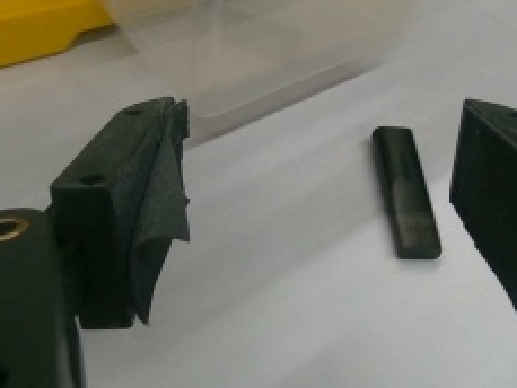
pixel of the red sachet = no red sachet in view
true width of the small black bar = 1.8 centimetres
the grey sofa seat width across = not in view
